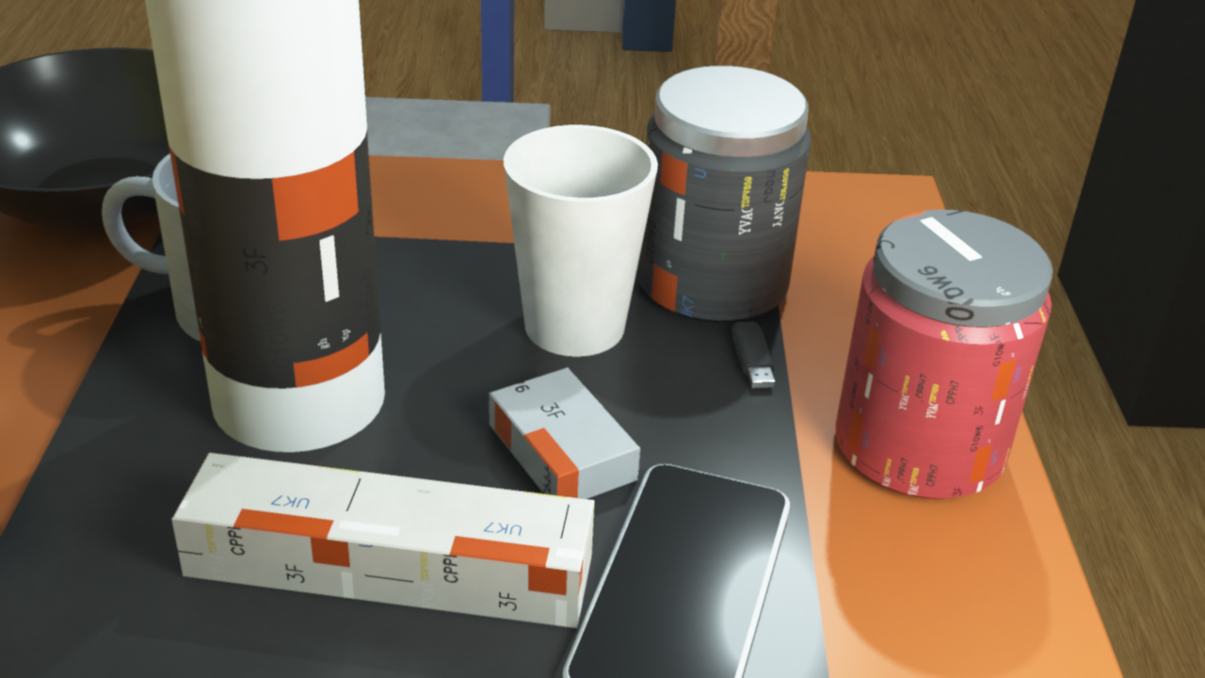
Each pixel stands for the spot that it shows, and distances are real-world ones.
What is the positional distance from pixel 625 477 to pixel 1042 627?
20.2cm

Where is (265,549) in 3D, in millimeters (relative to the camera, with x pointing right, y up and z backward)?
(-145, -91, -597)

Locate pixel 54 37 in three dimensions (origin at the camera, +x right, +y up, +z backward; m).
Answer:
(-1.246, 0.685, -3.148)

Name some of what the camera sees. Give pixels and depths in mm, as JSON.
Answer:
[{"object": "box", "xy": [564, 436], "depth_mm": 669}]

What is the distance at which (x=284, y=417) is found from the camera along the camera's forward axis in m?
0.672

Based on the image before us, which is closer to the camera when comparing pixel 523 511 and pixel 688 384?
pixel 523 511

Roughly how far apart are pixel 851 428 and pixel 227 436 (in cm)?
31.0

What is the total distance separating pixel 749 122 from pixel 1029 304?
184mm

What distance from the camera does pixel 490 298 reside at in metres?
0.797

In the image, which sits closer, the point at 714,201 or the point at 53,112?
the point at 714,201

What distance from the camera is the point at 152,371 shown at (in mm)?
731

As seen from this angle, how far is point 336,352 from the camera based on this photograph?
0.661m

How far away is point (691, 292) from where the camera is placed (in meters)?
0.772

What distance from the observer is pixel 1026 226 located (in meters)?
2.657

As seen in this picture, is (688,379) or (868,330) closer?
(868,330)

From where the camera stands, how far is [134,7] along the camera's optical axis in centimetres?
329.8

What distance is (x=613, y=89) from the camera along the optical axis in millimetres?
3051

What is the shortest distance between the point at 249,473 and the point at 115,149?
378 millimetres
